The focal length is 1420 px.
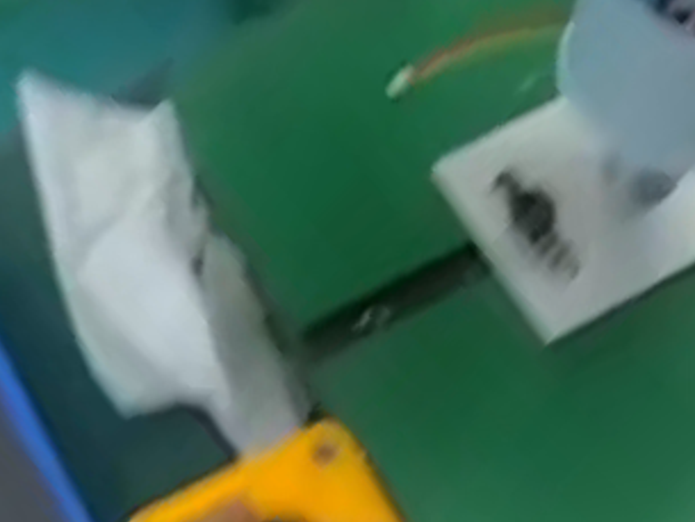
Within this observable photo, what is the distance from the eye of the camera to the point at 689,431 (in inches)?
14.57

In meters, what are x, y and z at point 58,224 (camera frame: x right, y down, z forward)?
(-0.094, -0.012, 0.469)

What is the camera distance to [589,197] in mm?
377

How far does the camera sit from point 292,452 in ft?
1.204

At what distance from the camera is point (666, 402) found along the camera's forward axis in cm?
37.3

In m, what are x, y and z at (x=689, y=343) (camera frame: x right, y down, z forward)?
(0.091, 0.022, 0.374)

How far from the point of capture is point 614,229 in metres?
0.377

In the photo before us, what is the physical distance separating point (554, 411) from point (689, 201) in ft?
0.221

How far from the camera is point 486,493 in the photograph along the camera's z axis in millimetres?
382

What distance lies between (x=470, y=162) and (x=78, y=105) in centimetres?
16.0

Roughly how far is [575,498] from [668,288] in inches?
2.42

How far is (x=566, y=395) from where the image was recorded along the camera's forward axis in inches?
15.04

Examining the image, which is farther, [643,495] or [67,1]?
[67,1]

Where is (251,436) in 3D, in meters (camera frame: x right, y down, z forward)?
(-0.027, 0.051, 0.411)

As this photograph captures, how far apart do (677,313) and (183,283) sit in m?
0.145

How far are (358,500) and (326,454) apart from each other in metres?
0.014

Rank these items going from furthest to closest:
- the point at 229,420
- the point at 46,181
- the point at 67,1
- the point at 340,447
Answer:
the point at 67,1
the point at 46,181
the point at 229,420
the point at 340,447

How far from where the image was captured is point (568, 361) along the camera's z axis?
1.252 ft

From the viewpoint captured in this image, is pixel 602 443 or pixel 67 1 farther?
pixel 67 1

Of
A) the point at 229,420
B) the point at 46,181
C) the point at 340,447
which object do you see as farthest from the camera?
the point at 46,181

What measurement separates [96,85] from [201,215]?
117 mm

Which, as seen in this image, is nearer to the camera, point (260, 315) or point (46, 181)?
point (260, 315)

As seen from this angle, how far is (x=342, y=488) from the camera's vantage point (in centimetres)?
36.3
